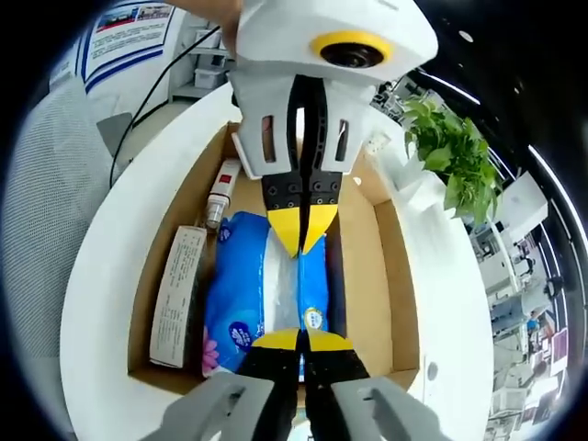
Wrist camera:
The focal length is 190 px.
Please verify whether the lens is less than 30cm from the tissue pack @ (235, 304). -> Yes
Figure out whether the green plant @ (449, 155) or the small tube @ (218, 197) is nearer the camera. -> The small tube
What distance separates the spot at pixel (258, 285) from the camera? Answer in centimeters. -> Roughly 12.6cm
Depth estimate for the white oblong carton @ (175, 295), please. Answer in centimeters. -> Roughly 11.9cm
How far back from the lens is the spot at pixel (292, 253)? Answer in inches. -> Roughly 5.5in
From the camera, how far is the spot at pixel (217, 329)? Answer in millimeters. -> Roughly 107mm
